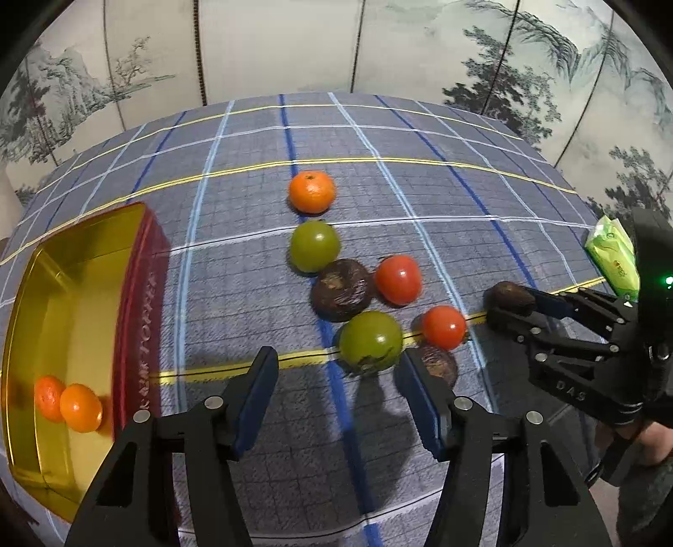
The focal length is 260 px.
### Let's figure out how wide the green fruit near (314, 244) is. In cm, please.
Approximately 3.6 centimeters

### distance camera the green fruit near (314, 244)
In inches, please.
Approximately 6.5 inches

